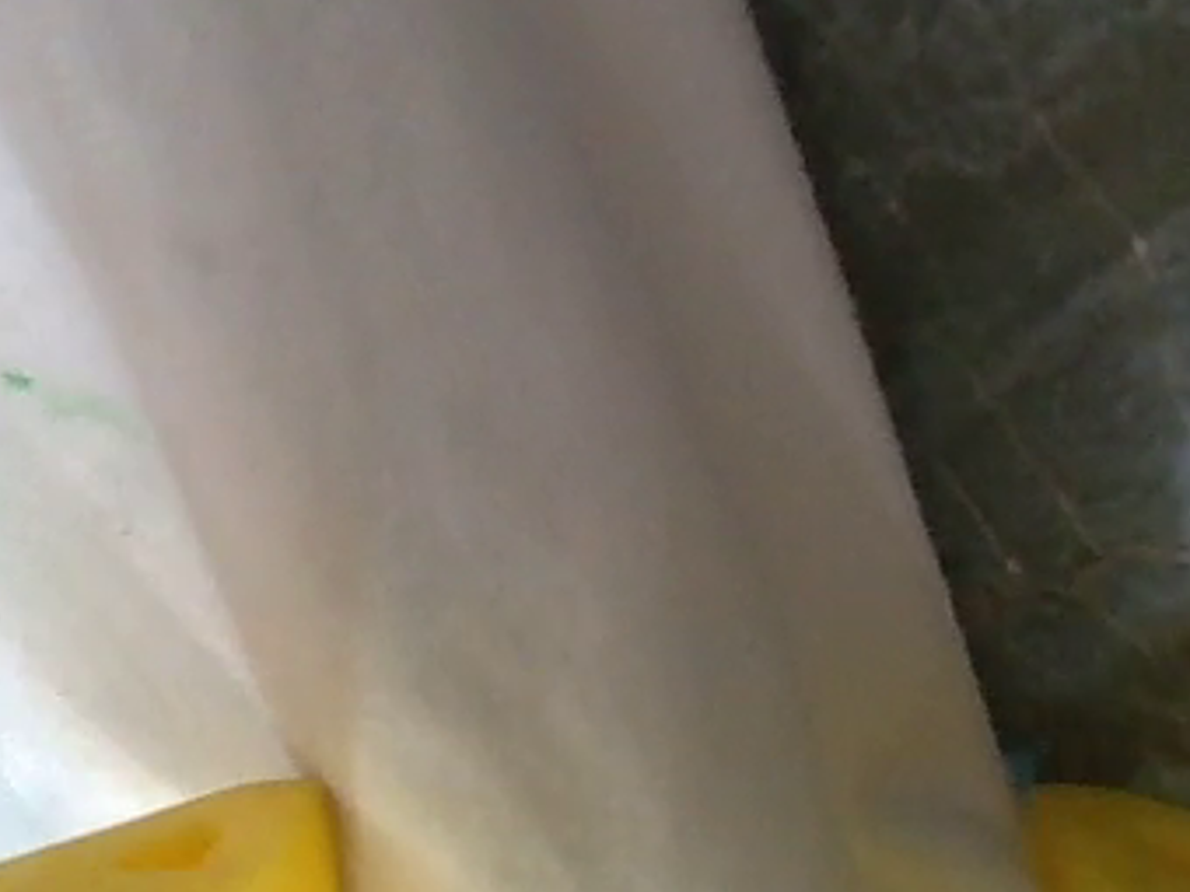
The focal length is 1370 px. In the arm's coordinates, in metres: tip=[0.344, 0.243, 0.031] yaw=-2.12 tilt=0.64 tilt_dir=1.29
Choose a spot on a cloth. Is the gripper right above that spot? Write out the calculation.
Cloth: pixel (194, 302)
Where the gripper would land: (677, 842)
Offset right in the image ~ -0.036 m
Offset up in the image ~ 0.032 m
Image right, in the arm's axes = (cos(yaw), sin(yaw)) = (cos(-2.12), sin(-2.12)) = (-0.522, -0.853)
Image up, in the arm's axes = (-sin(yaw), cos(yaw)) = (0.853, -0.522)
Move = offset right * image right + offset up * image up = -0.036 * (-0.522, -0.853) + 0.032 * (0.853, -0.522) = (0.046, 0.014) m
Target = tip + move = (0.344, 0.243) + (0.046, 0.014) = (0.390, 0.257) m
Distance to move = sqrt(0.046**2 + 0.014**2) = 0.048 m
Lined up (within 0.02 m)? 0.048 >= 0.02, so no
